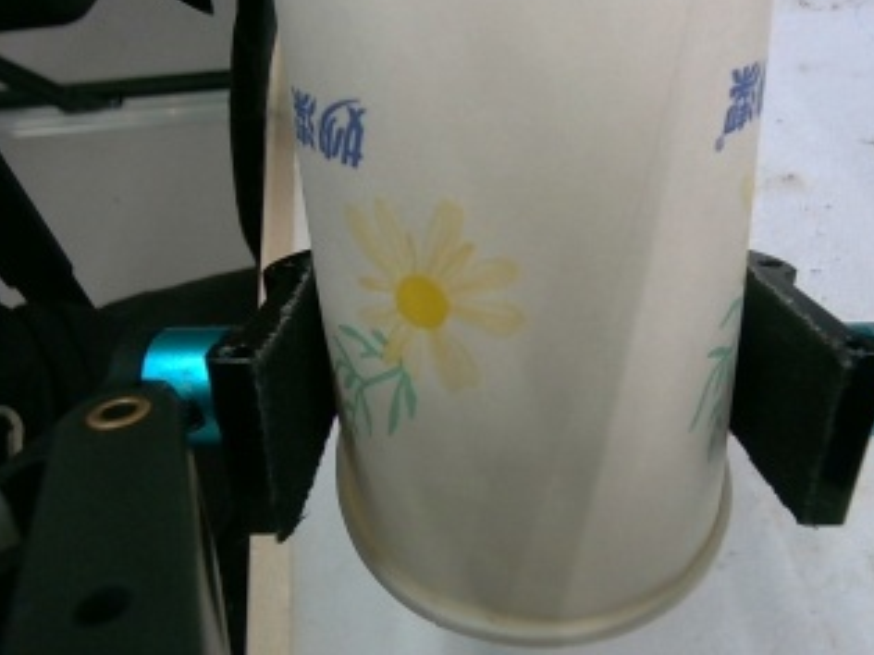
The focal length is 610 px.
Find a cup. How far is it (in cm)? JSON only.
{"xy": [525, 267], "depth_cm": 6.8}
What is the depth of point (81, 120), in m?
1.279
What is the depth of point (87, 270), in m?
1.049
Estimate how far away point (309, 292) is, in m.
0.092
